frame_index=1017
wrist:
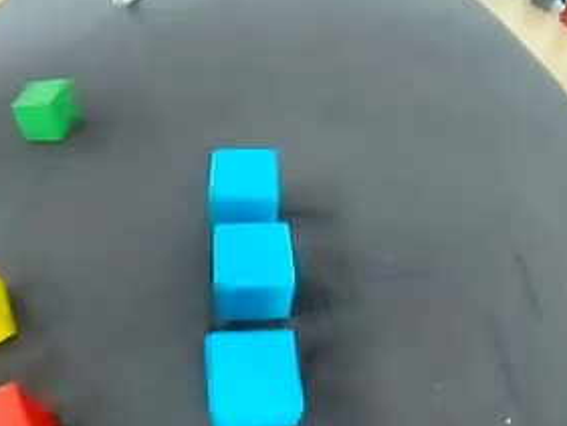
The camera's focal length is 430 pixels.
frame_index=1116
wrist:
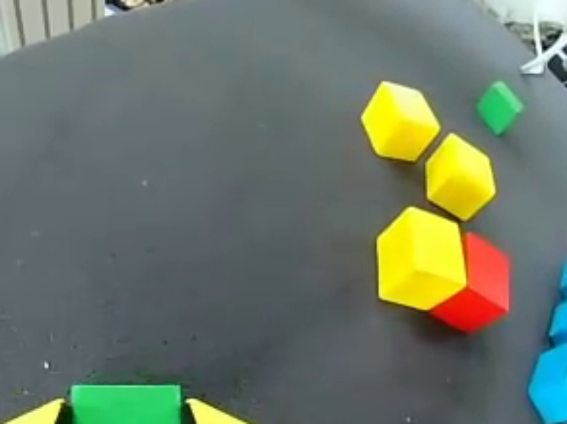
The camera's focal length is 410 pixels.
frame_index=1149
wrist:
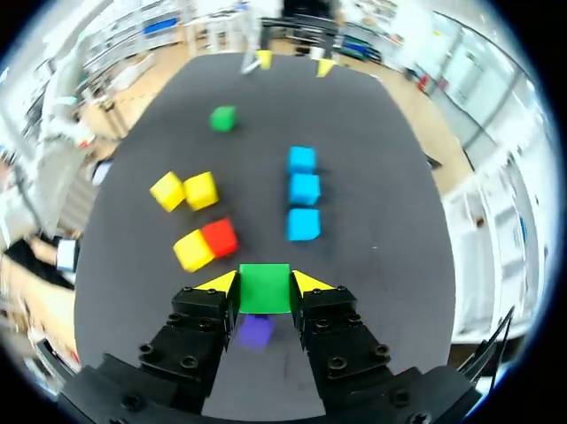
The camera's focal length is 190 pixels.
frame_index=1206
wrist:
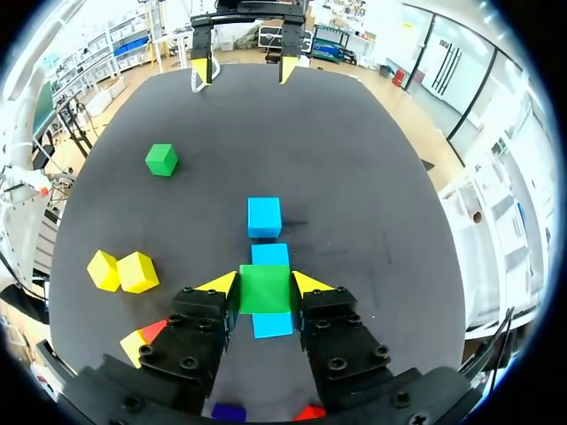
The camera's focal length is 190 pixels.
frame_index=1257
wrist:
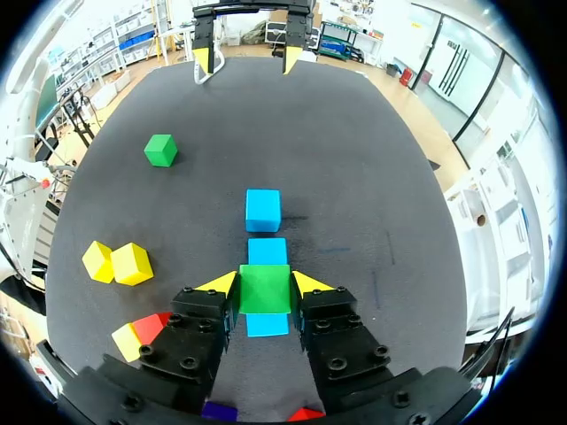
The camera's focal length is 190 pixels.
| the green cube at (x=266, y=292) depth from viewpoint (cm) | 10.6 |
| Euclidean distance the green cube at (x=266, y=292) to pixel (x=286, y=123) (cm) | 23.3 |
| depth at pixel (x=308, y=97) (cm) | 30.5 |
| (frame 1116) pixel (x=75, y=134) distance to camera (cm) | 16.6 |
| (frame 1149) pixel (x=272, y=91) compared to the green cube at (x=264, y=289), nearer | green cube at (x=264, y=289) |
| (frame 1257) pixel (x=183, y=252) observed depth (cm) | 16.1 |
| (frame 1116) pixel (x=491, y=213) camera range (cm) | 23.6 |
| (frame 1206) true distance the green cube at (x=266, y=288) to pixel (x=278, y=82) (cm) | 43.0 |
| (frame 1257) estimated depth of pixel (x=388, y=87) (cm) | 224.2 |
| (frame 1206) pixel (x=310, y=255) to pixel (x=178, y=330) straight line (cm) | 14.1 |
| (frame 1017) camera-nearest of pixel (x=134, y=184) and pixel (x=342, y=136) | pixel (x=134, y=184) |
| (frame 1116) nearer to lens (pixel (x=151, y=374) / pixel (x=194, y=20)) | pixel (x=151, y=374) |
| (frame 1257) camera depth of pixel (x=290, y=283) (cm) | 10.9 |
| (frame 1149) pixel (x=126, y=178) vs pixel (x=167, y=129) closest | pixel (x=126, y=178) |
